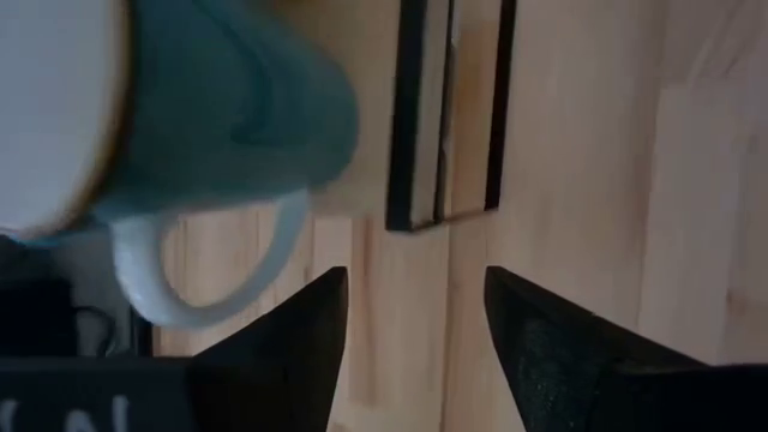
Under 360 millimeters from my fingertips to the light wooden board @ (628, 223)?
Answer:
Yes.
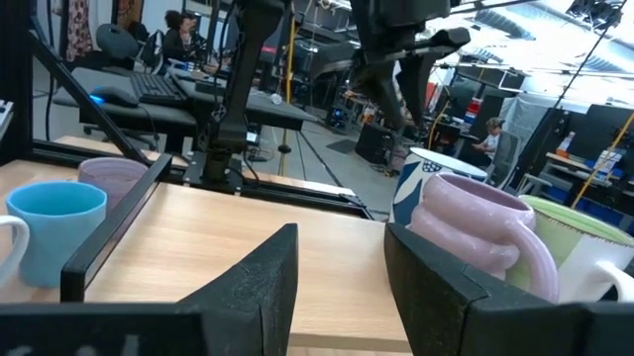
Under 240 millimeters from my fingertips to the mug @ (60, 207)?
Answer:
No.
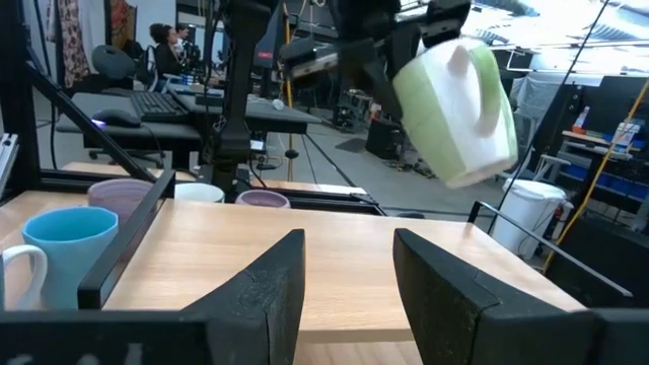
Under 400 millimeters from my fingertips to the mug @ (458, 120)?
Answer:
Yes.
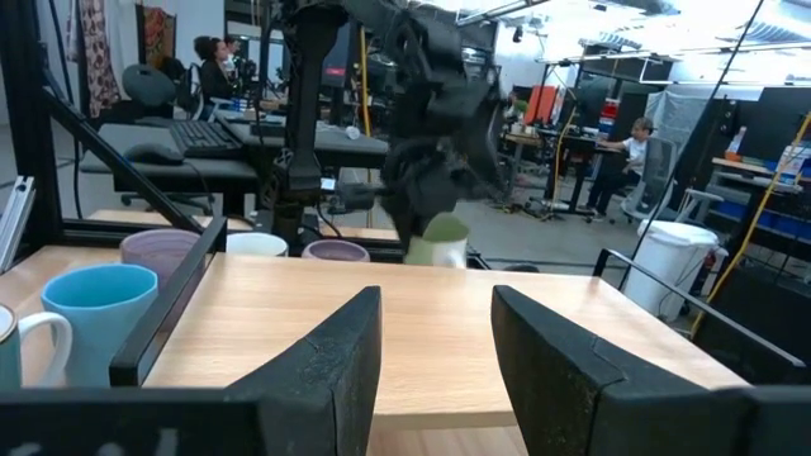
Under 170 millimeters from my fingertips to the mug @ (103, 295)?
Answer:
No.
